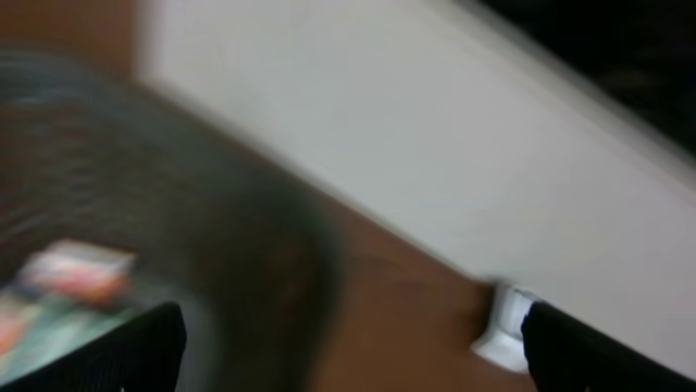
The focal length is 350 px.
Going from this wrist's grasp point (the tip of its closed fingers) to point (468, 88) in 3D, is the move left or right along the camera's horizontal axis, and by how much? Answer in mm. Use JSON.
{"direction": "right", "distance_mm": 161}

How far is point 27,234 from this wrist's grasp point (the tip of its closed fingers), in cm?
37.0

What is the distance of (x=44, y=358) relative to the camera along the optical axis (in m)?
0.33

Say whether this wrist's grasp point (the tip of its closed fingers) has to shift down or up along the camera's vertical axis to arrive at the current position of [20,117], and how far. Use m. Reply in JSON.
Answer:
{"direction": "up", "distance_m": 0.093}

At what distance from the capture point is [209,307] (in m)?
0.43

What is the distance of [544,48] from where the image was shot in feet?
1.41

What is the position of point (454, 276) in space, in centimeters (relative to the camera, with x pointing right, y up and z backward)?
(19.2, -14.8, -66.0)

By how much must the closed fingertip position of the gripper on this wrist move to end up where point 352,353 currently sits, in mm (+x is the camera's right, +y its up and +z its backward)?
(3, -188, -405)

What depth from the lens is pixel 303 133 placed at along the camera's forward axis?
24.98 inches

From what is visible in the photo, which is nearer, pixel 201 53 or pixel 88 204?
pixel 88 204

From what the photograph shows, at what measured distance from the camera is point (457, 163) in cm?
56.3

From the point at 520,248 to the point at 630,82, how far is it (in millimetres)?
309

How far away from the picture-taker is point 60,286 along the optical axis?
1.178 feet

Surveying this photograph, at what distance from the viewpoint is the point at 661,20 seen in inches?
15.20

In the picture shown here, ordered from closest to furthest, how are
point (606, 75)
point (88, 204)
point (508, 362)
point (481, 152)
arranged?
1. point (88, 204)
2. point (606, 75)
3. point (481, 152)
4. point (508, 362)

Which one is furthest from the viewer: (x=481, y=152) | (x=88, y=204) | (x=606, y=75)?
(x=481, y=152)

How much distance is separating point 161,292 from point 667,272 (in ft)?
2.41

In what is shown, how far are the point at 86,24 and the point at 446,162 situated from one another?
558mm

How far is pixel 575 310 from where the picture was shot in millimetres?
672

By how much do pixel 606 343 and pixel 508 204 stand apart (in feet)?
1.80

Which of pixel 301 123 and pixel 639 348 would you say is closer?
pixel 301 123

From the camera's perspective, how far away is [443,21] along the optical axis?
0.44 metres

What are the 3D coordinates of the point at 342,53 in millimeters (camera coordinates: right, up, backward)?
(-13, 207, -510)

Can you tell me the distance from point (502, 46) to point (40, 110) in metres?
0.47

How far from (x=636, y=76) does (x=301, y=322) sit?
0.52 metres

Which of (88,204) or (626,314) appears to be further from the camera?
(626,314)

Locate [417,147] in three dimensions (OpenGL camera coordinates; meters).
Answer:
(0.106, 0.080, -0.571)
